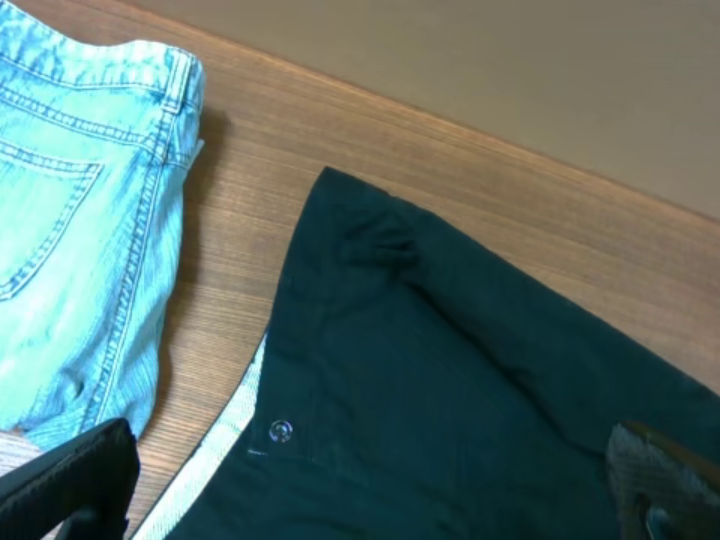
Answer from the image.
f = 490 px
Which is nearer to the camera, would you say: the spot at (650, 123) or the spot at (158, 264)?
the spot at (158, 264)
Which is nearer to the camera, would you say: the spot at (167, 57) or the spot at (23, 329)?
the spot at (23, 329)
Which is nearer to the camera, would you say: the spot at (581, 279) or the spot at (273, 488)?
the spot at (273, 488)
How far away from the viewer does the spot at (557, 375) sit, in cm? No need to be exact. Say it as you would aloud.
forty-two centimetres
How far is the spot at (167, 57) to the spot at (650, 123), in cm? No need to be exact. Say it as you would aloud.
forty-three centimetres
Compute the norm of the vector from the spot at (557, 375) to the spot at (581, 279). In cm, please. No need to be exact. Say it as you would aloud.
eleven centimetres
